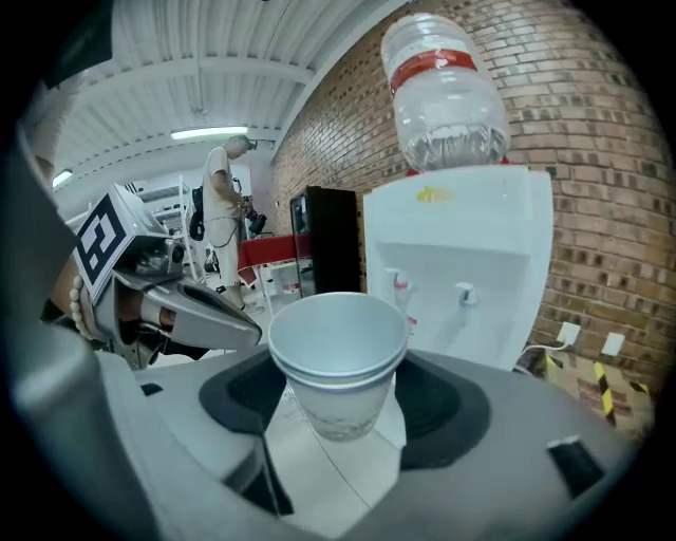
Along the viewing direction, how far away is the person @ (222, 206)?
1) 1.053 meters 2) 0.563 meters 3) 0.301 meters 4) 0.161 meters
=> 1
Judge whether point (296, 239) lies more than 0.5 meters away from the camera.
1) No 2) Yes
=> 2
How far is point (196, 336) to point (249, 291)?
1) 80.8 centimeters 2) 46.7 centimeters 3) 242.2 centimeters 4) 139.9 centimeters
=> 3
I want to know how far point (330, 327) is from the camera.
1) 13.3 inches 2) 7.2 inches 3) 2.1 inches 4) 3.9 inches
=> 4
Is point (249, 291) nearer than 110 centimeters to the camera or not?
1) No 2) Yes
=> 1
